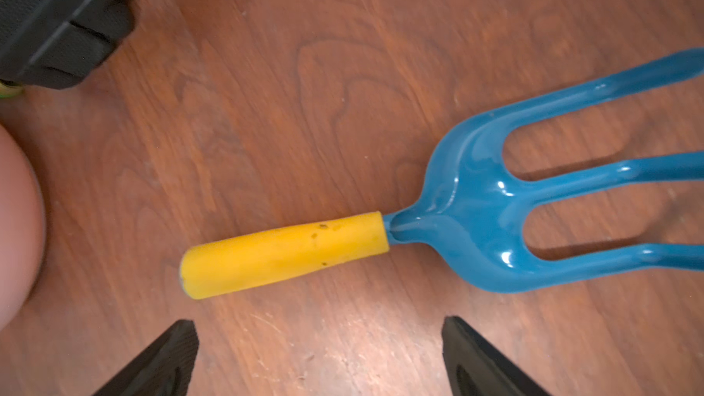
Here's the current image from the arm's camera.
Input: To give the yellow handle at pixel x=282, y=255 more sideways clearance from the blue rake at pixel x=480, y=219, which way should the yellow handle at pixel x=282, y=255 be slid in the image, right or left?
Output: left
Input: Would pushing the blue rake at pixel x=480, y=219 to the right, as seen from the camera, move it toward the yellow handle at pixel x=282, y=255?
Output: no
